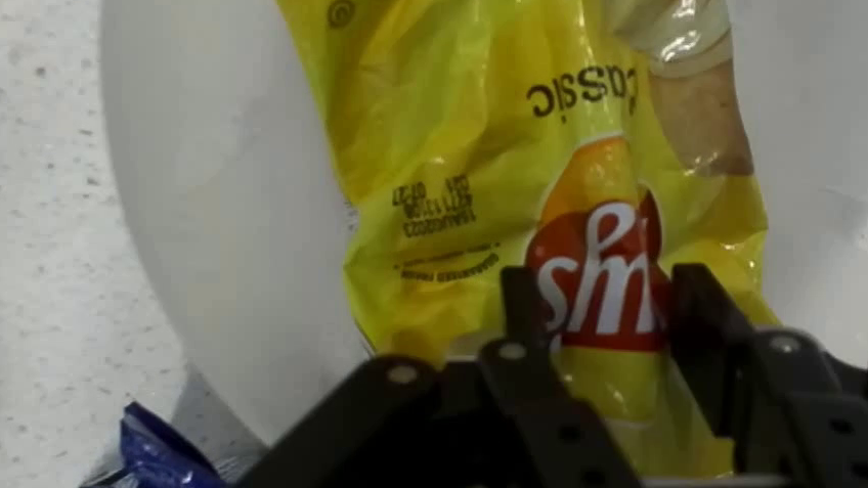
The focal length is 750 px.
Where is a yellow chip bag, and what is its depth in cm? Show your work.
Position in the image: (445, 109)
Endpoints: (343, 195), (750, 162)
Span in pixels = √((750 - 343)² + (195 - 162)²) = 408 px
Actual span ≈ 8.9 cm
Depth = focal length × actual span / span in pixels = 750 × 8.9 / 408 = 16.4 cm
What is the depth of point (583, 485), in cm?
8.9
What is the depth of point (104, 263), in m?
0.208
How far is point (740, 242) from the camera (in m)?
0.168
